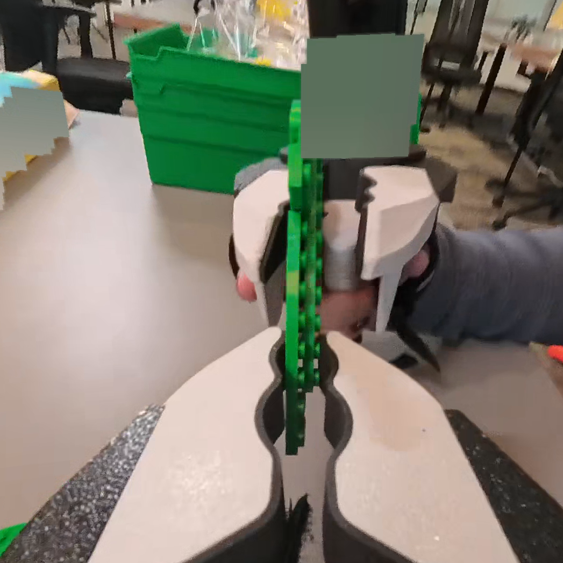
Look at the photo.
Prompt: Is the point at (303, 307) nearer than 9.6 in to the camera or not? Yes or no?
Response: Yes.

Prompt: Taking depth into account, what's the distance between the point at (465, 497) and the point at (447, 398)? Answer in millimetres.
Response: 222 mm.

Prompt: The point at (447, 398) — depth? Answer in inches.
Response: 10.7 in.

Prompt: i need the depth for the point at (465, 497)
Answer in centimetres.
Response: 6.7 cm.

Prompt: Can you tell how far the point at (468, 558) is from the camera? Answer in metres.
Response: 0.057 m.

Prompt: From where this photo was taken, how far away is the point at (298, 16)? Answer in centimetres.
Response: 54.7 cm.

